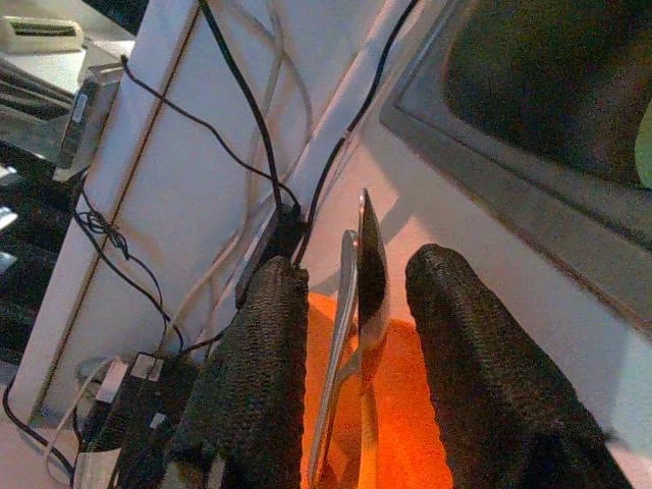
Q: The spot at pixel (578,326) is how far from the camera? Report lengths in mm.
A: 136 millimetres
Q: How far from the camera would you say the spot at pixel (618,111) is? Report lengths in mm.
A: 329 millimetres
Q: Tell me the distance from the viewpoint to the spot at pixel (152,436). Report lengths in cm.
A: 47.7 centimetres
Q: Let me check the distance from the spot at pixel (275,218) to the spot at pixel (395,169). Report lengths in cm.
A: 18.0 centimetres
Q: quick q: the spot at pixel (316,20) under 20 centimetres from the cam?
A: no
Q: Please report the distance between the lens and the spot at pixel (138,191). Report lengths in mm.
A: 449 millimetres
